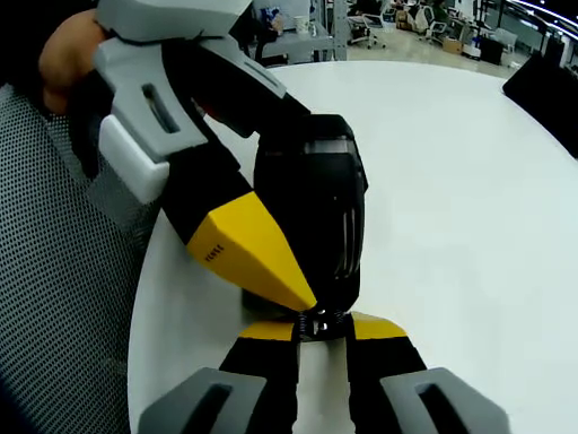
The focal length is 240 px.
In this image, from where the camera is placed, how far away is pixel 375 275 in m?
0.136

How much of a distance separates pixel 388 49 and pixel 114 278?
149.06 inches

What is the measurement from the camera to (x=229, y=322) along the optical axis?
13.1cm

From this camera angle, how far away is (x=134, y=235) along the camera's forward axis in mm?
183

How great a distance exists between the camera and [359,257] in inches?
3.78

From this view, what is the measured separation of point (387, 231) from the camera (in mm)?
153

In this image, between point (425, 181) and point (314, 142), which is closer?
point (314, 142)

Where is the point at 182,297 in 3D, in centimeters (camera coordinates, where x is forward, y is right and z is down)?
(14.3, -7.2, 5.4)

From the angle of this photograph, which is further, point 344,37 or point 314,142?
point 344,37

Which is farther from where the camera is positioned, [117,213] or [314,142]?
[117,213]

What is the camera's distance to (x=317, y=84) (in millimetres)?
315

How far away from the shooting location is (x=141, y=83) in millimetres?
71

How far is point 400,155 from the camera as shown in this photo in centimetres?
19.7

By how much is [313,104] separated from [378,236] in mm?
198

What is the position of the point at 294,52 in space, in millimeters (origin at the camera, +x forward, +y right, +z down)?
(761, 3, -622)

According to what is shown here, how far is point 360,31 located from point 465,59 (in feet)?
5.977

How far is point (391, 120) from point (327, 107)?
7.7 centimetres

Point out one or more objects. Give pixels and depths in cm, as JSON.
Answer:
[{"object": "small metal end hook", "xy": [325, 320], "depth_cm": 11.0}]
